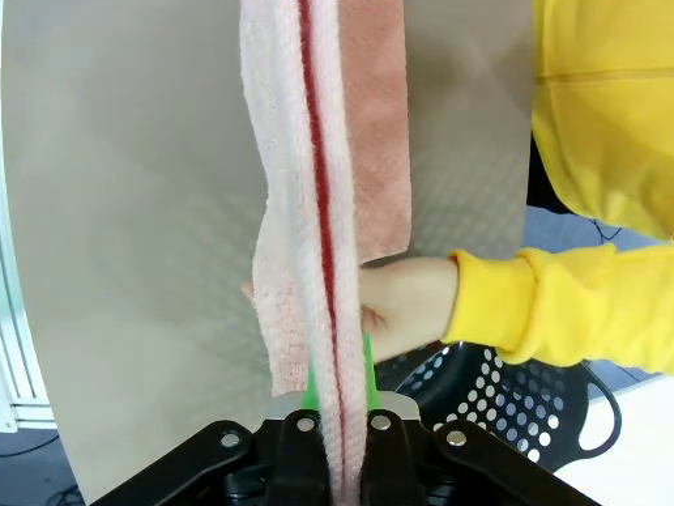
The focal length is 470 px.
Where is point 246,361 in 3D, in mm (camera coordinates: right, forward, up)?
(-103, 525, -124)

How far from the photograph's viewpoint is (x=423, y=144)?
0.505m

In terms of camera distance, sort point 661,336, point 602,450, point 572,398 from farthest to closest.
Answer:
point 572,398 > point 602,450 > point 661,336

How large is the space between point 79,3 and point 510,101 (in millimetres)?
488

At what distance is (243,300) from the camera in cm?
50.4

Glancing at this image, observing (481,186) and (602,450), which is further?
(481,186)

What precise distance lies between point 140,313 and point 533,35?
22.08 inches

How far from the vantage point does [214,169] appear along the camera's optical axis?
1.503 ft

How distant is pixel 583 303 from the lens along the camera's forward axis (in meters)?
0.337

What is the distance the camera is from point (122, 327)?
1.569 feet

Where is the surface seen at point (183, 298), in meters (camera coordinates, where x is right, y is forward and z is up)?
(-0.164, 0.487, -0.049)

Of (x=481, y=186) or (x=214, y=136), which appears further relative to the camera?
(x=481, y=186)

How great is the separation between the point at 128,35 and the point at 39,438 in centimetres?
166.0

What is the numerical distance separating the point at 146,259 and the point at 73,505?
5.710ft

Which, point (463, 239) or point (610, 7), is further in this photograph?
point (463, 239)

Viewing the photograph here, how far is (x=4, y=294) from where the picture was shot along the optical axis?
56.1cm

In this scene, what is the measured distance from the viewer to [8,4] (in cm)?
35.2

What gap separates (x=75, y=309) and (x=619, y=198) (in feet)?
2.015

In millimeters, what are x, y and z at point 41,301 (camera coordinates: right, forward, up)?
(-323, 447, -55)

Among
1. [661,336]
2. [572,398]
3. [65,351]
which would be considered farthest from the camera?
[65,351]

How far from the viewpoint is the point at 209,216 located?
1.542ft

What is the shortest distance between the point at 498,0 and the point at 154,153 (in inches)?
16.60

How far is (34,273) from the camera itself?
437 millimetres
